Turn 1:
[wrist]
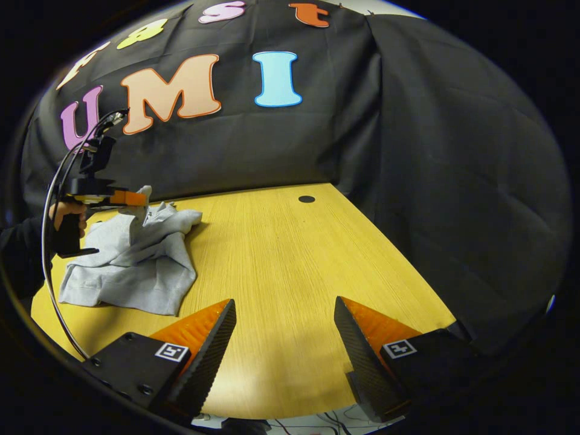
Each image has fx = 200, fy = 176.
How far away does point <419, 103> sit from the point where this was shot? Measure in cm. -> Looks like 47.2 cm.
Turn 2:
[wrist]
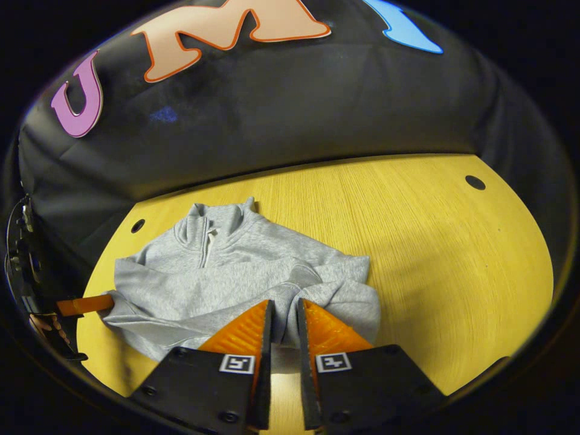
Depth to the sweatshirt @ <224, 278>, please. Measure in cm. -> Close to 23.9 cm.
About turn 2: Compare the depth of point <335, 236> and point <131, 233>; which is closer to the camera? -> Point <335, 236> is closer to the camera.
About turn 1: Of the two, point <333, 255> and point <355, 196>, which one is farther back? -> I think point <355, 196>.
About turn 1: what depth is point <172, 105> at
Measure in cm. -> Somewhere near 47.0 cm.
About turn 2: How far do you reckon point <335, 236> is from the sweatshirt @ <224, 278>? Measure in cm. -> About 17.3 cm.
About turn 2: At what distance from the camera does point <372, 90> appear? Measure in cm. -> That's 24.3 cm.
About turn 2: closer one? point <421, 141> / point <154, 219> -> That would be point <421, 141>.
